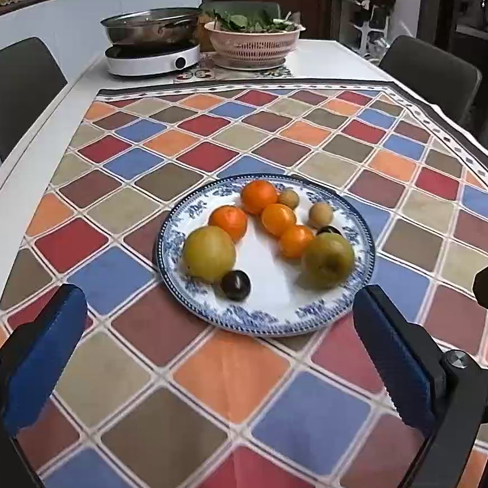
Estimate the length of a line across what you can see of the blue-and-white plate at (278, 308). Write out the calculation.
True span: about 21.5 cm
Edges: (154, 249), (374, 260)
Span in the image = sqrt((374 - 154)^2 + (260 - 249)^2) = 220 px
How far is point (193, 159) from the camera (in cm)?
48.2
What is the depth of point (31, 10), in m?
1.364
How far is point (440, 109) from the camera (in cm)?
63.7
